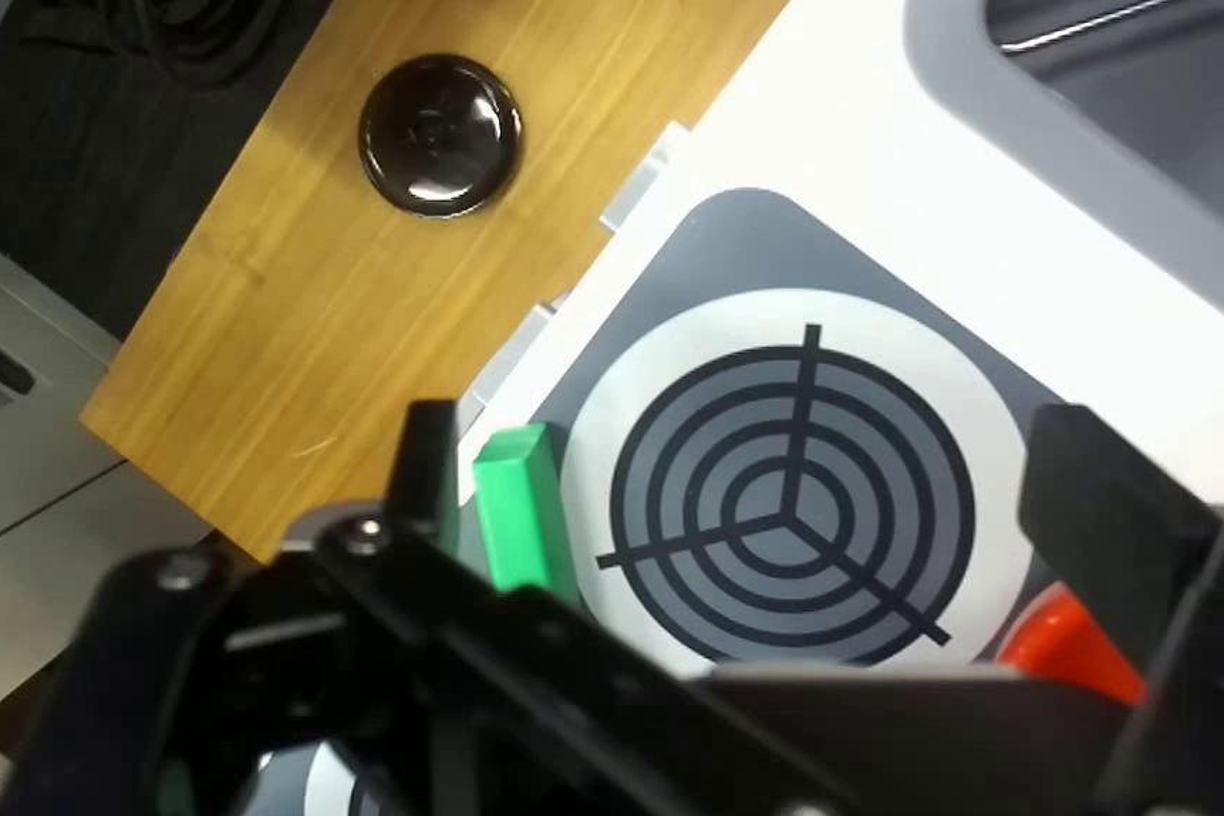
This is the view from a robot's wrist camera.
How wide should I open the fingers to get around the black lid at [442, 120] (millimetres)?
approx. 122 millimetres
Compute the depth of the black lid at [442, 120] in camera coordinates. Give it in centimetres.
approx. 77.6 centimetres
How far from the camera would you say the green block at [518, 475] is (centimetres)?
approx. 25.4 centimetres
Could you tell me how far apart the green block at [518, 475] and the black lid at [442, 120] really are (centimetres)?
approx. 55.9 centimetres
